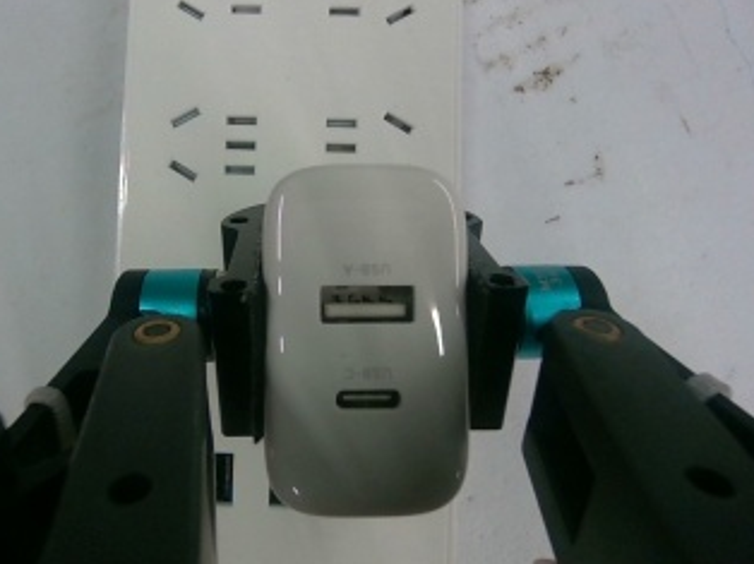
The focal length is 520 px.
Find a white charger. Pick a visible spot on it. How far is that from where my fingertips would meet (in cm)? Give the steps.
Where the fingertips would meet: pixel (345, 305), depth ≈ 11.2 cm
White charger: pixel (363, 349), depth ≈ 8.4 cm
Forward = object depth − fingertip depth = 8.4 − 11.2 = -2.8 cm
Right of the fingertips ≈ 0.1 cm
Down from the fingertips ≈ 0.5 cm
Straight-line distance = √(forward² + right² + down²) = √((-2.8)² + 0.1² + 0.5²) = 2.8 cm
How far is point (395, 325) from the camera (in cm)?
8.5
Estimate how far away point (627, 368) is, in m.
0.066
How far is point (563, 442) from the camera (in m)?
0.071
